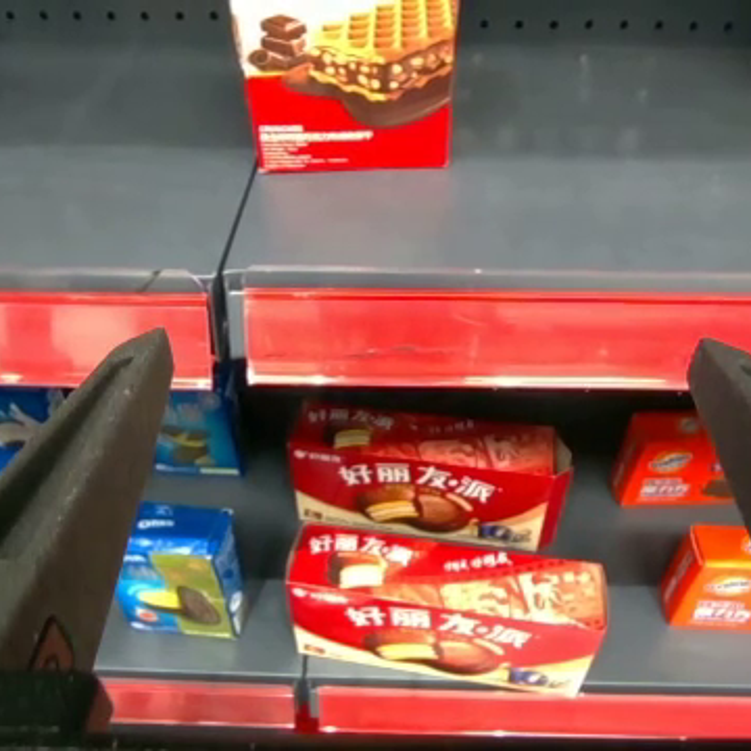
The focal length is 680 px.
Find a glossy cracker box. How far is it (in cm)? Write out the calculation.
Pixel: (405, 603)
Edges: (289, 587), (603, 633)
Apparent size = √((603 - 289)² + (633 - 587)²) = 317 px
Real size ≈ 22.9 cm
Depth = focal length · real size / apparent size = 680 · 22.9 / 317 = 49.1 cm
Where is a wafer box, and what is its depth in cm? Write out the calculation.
Pixel: (345, 59)
Edges: (245, 85), (451, 85)
Apparent size = 451 - 245 = 206 px
Real size ≈ 9.5 cm
Depth = focal length · real size / apparent size = 680 · 9.5 / 206 = 31.4 cm
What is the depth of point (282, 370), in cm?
28.9
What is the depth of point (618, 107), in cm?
39.2
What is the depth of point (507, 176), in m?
0.34
